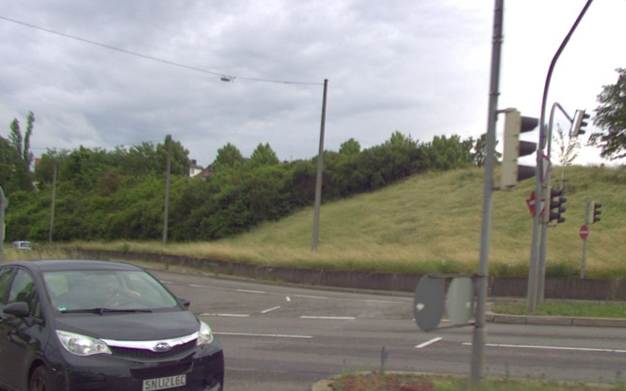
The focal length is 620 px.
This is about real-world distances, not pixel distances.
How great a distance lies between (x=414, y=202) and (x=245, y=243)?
47.4ft

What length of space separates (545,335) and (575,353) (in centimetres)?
221

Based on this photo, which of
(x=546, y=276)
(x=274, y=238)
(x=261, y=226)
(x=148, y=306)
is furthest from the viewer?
(x=261, y=226)

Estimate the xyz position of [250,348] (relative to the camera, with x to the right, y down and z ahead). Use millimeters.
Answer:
(-1129, 2708, 11138)

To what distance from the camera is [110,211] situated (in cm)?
8188

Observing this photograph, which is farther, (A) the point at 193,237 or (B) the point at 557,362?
(A) the point at 193,237

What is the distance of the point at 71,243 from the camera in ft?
264

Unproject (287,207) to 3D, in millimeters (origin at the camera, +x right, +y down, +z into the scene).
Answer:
(-2142, 1048, 54427)

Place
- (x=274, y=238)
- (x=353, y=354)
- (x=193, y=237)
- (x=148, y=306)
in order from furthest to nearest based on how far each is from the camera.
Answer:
(x=193, y=237), (x=274, y=238), (x=353, y=354), (x=148, y=306)

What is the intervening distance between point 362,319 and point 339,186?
3821 centimetres

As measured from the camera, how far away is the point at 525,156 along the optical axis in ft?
22.2

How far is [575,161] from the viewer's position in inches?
1409

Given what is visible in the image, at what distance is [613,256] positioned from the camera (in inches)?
1002

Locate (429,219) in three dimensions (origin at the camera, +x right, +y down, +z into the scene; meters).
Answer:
(7.44, 1.45, 38.68)

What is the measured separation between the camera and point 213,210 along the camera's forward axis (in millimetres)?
57229

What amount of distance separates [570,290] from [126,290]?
20644 mm

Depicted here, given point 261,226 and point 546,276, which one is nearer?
point 546,276

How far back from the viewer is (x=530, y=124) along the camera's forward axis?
21.8 feet

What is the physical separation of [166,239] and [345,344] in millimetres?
50733

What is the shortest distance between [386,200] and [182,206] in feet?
72.1

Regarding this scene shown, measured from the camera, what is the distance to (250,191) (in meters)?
55.8

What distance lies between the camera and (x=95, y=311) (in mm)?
6784

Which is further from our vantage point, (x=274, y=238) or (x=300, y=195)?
(x=300, y=195)
